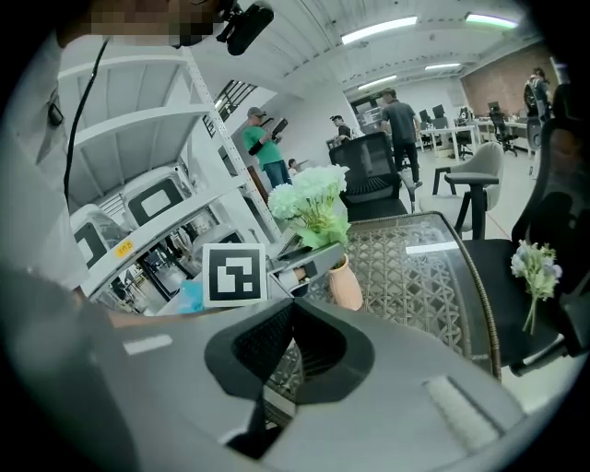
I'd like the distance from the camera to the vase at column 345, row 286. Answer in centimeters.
23.1
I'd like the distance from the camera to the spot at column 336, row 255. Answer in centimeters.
19.8
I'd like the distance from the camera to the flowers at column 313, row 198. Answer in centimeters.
18.6
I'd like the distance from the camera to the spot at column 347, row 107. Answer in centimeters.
288.9
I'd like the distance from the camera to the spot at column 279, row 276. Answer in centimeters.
15.8
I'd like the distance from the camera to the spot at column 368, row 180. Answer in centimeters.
97.6
